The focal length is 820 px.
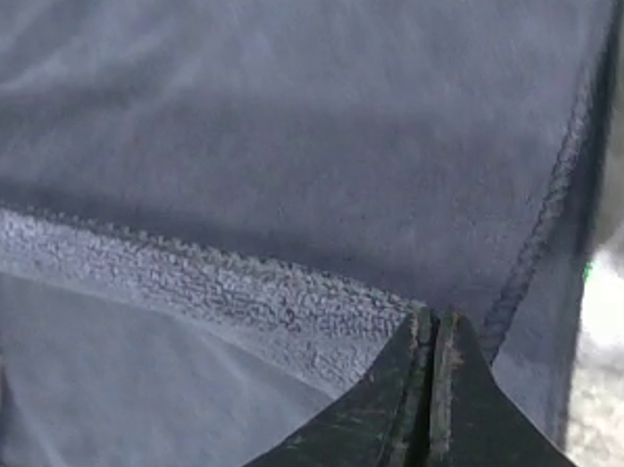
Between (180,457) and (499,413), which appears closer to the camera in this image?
(499,413)

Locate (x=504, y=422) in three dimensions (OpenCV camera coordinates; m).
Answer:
(0.022, 0.022, 0.091)

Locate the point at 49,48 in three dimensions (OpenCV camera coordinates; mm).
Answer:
(-97, -69, 330)

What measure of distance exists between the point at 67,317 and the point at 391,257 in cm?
16.8

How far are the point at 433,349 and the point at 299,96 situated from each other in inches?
5.96

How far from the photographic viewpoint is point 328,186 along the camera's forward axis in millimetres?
255

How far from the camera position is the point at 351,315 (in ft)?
0.550

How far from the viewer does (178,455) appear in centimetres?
33.6

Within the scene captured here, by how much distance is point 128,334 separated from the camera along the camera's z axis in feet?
1.085

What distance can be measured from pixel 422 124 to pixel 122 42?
125 mm

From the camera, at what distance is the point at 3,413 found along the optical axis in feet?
1.300

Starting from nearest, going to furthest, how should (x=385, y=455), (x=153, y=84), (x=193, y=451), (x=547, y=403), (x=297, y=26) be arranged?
(x=385, y=455), (x=547, y=403), (x=297, y=26), (x=153, y=84), (x=193, y=451)

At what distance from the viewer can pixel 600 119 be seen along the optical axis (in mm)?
219

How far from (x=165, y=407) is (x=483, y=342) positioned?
0.149 m

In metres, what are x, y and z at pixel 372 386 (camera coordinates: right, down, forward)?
(0.008, 0.020, 0.107)

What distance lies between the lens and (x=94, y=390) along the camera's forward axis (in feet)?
1.157

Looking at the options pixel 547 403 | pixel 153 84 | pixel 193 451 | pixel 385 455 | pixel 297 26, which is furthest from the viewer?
pixel 193 451

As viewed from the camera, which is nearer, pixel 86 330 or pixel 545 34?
pixel 545 34

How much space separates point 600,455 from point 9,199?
0.224 meters

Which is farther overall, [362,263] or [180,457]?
[180,457]

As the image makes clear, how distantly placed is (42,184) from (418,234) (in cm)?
14.5

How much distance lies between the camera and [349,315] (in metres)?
0.168

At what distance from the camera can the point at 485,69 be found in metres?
0.226
